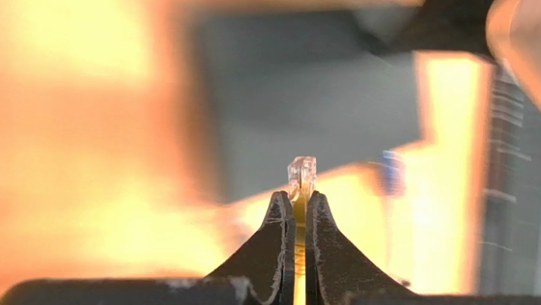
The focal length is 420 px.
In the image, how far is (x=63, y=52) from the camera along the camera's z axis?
191 mm

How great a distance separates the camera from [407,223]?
1.043 ft

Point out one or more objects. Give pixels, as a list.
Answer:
- clear plug (301,175)

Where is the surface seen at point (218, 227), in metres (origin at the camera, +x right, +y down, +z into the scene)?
(-0.028, 0.042, 0.236)

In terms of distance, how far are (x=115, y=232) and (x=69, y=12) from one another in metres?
0.103

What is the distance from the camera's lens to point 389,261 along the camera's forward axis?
0.311 meters

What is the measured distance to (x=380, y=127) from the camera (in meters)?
0.260

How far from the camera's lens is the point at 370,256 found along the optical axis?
0.983 feet

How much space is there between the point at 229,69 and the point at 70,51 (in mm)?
70

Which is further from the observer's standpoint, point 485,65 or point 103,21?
point 485,65

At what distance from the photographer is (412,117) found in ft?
0.899

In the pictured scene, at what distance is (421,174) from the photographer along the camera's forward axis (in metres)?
0.323

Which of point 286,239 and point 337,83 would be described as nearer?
point 286,239

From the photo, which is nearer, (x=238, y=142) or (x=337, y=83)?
(x=238, y=142)

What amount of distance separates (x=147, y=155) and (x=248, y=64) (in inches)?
2.68

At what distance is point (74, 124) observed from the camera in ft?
0.642

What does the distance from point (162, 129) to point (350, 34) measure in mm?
120

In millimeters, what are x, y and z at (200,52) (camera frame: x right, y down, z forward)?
(-36, -53, 223)
